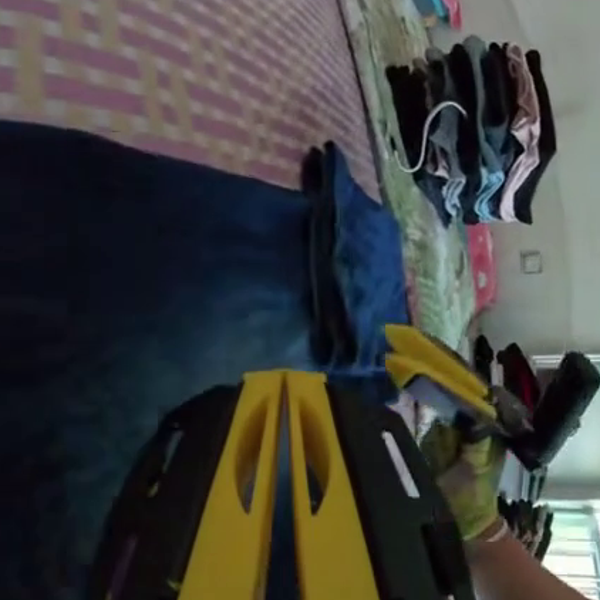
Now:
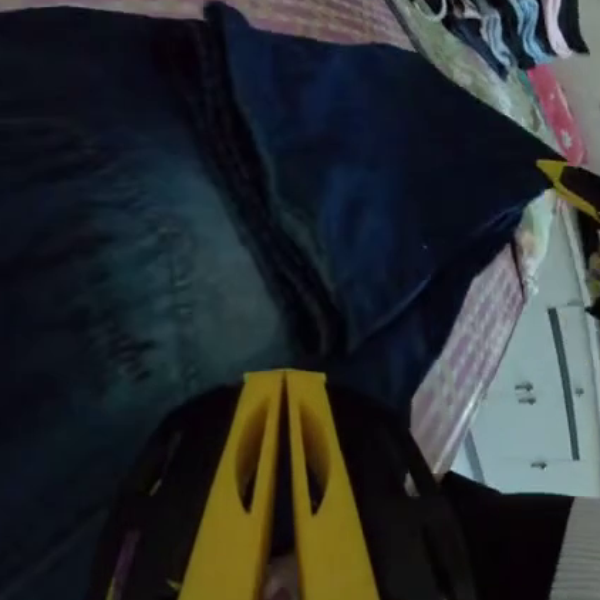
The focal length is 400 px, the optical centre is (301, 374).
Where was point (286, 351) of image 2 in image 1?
hidden
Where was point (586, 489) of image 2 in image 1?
hidden
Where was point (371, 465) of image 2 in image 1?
on the gripper
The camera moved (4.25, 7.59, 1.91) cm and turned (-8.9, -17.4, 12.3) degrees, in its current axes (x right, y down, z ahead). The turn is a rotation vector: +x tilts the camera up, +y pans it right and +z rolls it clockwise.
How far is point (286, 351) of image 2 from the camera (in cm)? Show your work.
Same point in image 1: hidden, so can't triangulate
Depth by eye ≈ 17.9 cm
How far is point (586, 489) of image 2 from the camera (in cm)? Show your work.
Same point in image 1: hidden, so can't triangulate
Depth by eye ≈ 160.0 cm
